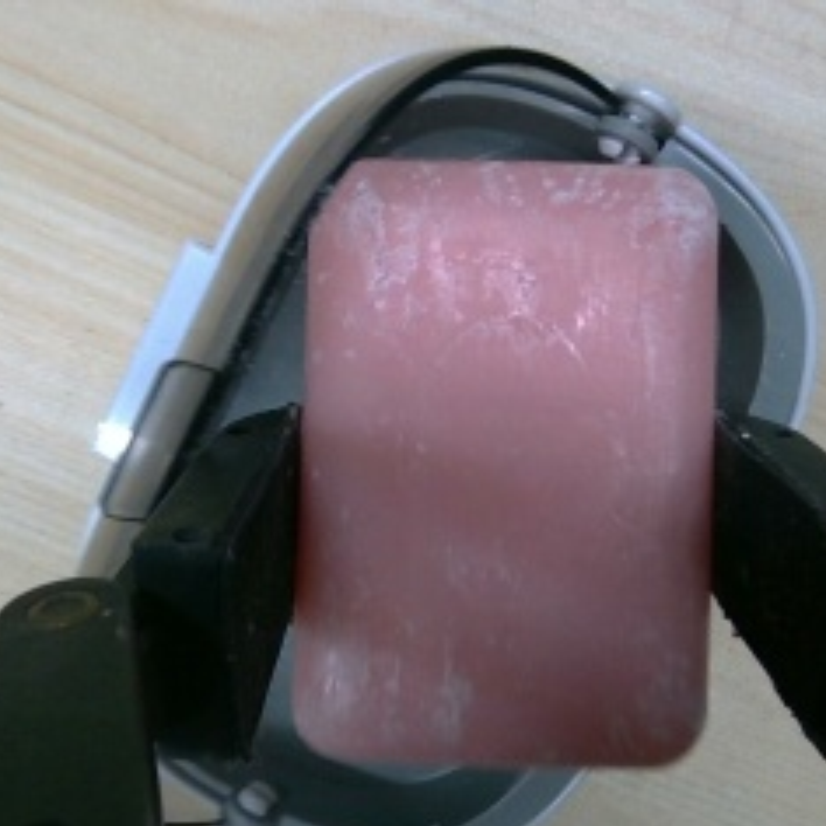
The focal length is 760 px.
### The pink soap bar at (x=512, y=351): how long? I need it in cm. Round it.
approximately 7cm

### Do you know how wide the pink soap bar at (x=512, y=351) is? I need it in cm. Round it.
approximately 5cm

